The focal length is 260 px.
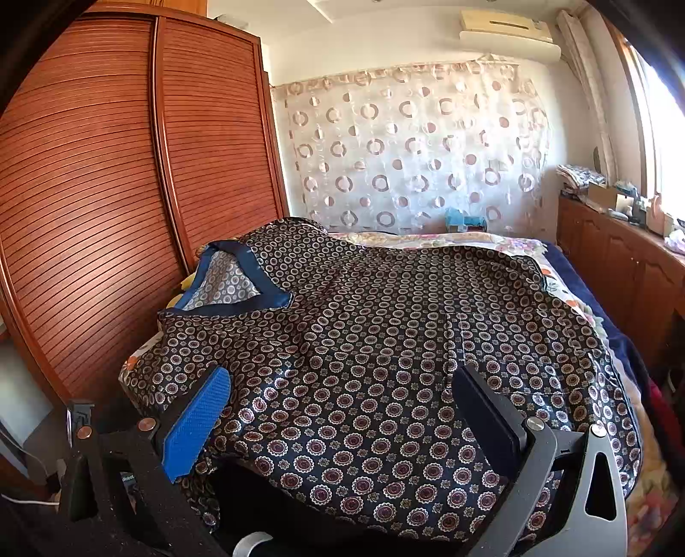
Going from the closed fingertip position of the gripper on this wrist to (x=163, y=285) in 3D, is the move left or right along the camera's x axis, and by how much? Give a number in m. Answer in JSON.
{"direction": "left", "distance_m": 0.661}

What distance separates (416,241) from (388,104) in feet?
4.15

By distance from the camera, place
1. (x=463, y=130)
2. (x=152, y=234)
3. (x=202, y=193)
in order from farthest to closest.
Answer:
(x=463, y=130), (x=202, y=193), (x=152, y=234)

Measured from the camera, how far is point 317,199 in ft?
8.15

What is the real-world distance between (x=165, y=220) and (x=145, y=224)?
9.0cm

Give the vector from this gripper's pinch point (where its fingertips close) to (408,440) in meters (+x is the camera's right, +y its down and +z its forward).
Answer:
(0.049, 0.071, 0.045)

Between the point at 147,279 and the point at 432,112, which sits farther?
the point at 432,112

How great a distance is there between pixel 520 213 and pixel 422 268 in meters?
2.11

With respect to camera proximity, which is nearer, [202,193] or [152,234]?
[152,234]

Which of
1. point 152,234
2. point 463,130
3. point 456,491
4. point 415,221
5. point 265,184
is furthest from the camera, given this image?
point 415,221

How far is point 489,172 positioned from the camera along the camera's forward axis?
181.4 centimetres

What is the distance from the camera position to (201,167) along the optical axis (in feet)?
3.16

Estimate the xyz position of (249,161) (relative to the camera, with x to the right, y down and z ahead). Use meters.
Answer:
(-0.467, -0.687, 1.240)

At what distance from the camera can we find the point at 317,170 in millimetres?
2320

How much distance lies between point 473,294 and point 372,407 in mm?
224

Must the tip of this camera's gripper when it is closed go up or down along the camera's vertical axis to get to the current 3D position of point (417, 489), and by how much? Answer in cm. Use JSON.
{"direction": "down", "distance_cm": 9.2}

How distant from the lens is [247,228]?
4.262 feet

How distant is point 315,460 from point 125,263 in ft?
2.96

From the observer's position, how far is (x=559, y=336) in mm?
226

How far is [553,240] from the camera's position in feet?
6.00

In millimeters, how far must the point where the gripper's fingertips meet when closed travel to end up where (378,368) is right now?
124

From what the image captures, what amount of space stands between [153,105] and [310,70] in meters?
1.83

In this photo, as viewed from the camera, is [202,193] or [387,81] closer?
[202,193]

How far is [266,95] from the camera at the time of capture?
1231 mm

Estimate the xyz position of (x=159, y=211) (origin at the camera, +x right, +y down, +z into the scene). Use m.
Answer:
(-0.656, -0.300, 0.798)

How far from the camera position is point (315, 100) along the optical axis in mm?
1953

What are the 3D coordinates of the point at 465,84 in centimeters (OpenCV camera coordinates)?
(99.5, -165.7, 149.0)
